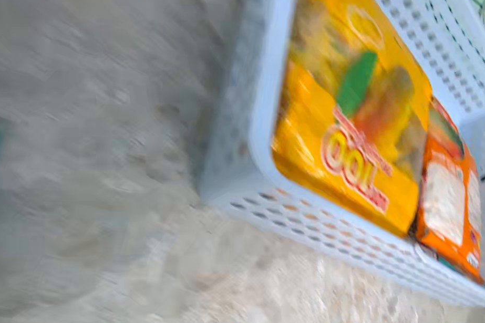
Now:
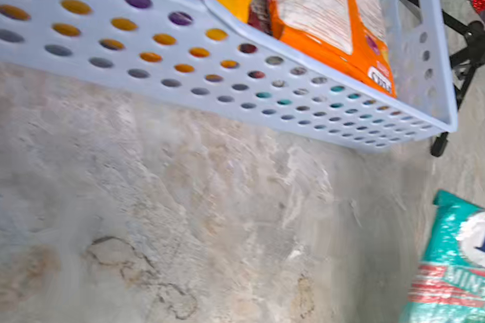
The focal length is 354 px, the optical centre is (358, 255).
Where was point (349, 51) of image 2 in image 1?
[459, 244]
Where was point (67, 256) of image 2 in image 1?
out of view
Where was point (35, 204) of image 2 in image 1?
[269, 319]
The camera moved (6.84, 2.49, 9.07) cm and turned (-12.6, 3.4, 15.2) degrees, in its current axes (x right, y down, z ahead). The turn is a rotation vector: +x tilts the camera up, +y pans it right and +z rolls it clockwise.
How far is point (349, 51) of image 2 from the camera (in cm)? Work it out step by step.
Same point in image 1: (459, 244)
Lens distortion: small, but non-square pixels can throw off triangulation
Estimated depth ≈ 24.4 cm
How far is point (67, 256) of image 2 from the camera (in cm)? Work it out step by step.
Same point in image 1: out of view, so can't triangulate
Estimated depth ≈ 15.5 cm
